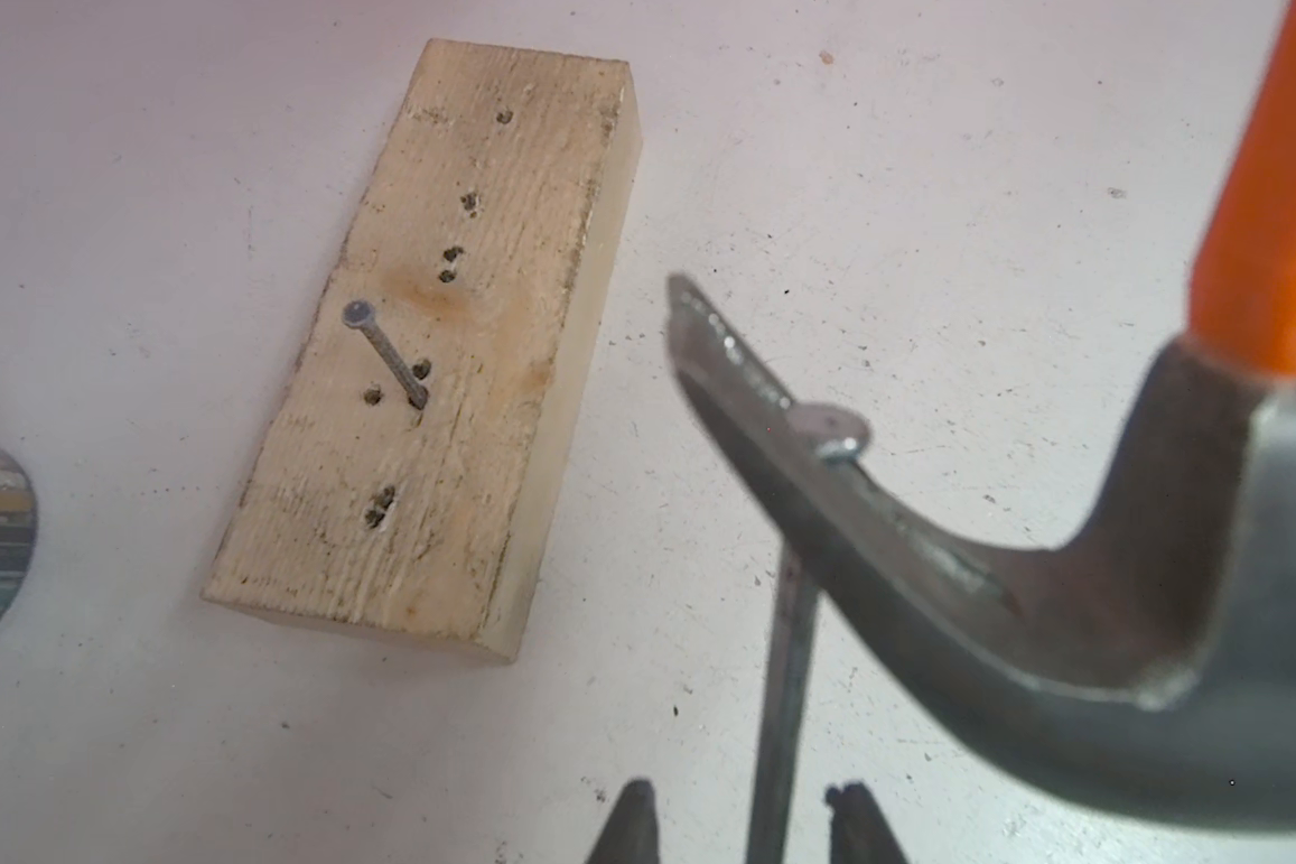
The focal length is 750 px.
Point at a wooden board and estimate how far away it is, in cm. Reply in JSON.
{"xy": [394, 510], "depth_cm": 21.4}
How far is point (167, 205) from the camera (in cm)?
30.3
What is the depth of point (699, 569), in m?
0.246
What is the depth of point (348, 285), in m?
0.244
